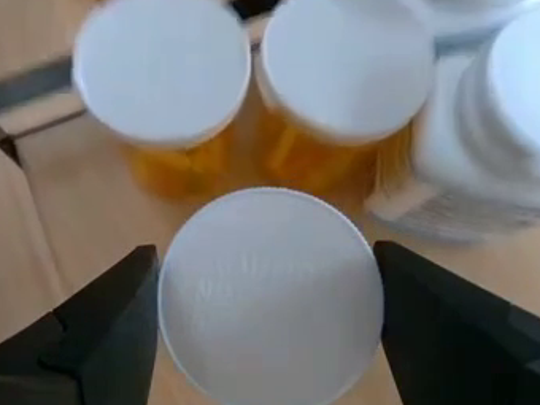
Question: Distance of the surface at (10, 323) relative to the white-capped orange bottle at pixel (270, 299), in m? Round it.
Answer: 0.26 m.

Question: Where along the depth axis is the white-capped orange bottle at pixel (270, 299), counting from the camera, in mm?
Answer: 99 mm.

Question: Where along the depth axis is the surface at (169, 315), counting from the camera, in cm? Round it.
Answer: 10 cm.

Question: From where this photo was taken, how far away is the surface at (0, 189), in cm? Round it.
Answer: 31 cm.

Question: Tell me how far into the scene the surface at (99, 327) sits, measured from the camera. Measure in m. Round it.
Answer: 0.07 m.

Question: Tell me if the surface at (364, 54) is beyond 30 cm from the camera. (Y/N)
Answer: N.

